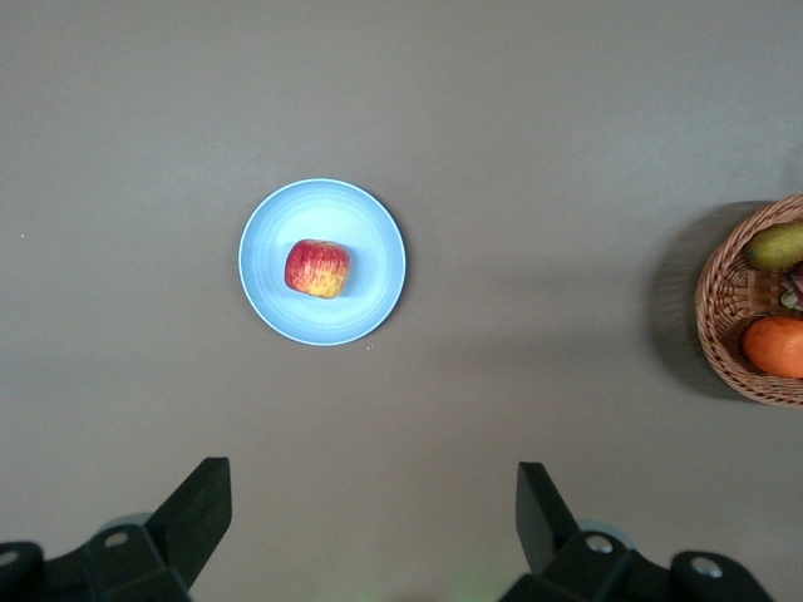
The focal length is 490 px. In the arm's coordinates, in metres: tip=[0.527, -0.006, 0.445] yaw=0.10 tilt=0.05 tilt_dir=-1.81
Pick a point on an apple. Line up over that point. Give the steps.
Apple: pixel (319, 269)
Going straight down, the gripper lands at: (403, 308)
Error right in the image ≈ -0.088 m
Error up in the image ≈ 0.055 m
Image right, in the arm's axes = (cos(yaw), sin(yaw)) = (cos(0.10), sin(0.10)) = (0.995, 0.100)
Image up, in the arm's axes = (-sin(yaw), cos(yaw)) = (-0.100, 0.995)
Move = error right · image right + error up · image up = -0.088 · (0.995, 0.100) + 0.055 · (-0.100, 0.995) = (-0.093, 0.046) m
Goal = tip + move = (0.527, -0.006) + (-0.093, 0.046) = (0.434, 0.040) m
Distance to move = √((-0.093)² + 0.046²) = 0.104 m
Lined up before the move (within 0.02 m)? 0.104 ≥ 0.02, so no
